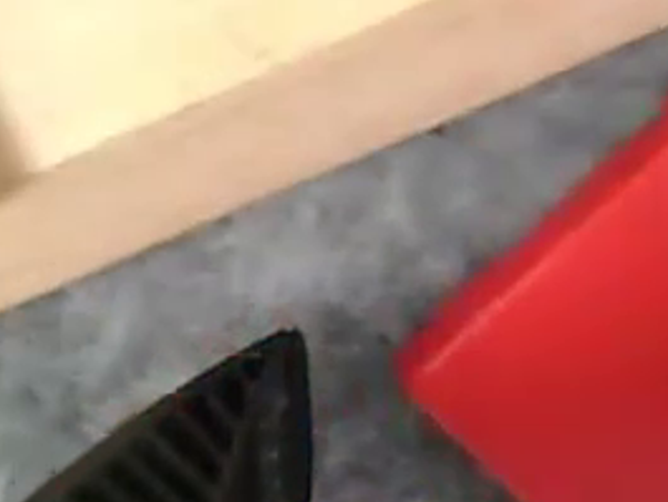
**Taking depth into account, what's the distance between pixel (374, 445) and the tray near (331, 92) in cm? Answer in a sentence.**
They're about 4.4cm apart.

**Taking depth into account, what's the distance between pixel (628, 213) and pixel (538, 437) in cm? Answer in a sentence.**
They're about 2.7cm apart.

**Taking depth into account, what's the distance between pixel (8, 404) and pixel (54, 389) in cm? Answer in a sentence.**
They're about 0.5cm apart.

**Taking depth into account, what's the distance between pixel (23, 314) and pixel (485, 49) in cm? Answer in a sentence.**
They're about 5.7cm apart.

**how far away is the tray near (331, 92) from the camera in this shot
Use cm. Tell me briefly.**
About 11.1cm.

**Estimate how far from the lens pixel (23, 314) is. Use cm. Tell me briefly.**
About 12.5cm from the camera.

